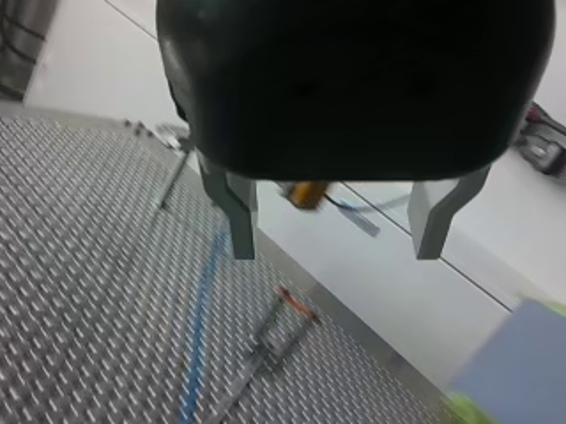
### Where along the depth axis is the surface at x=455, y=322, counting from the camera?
113.2 cm

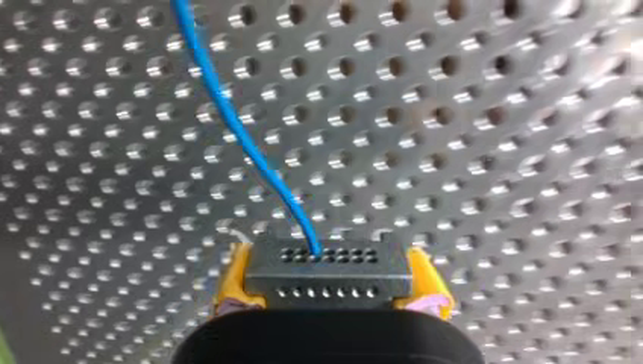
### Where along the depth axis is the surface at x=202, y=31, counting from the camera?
18.6 cm

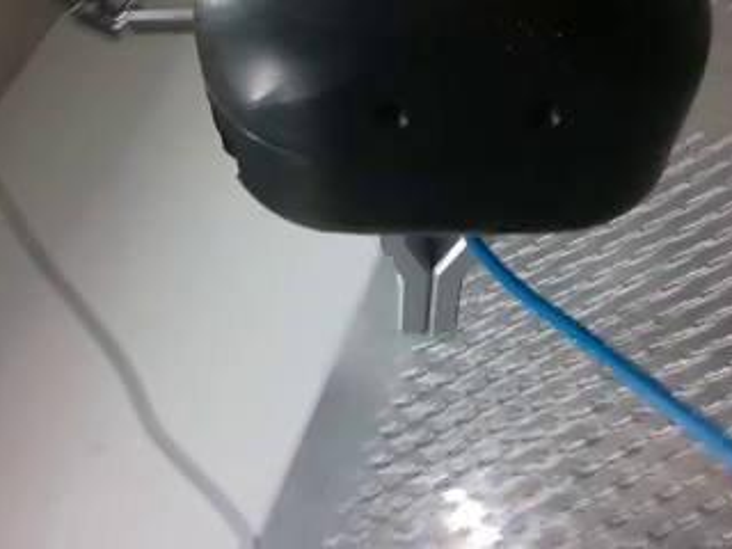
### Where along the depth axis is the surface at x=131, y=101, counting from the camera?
75.3 cm

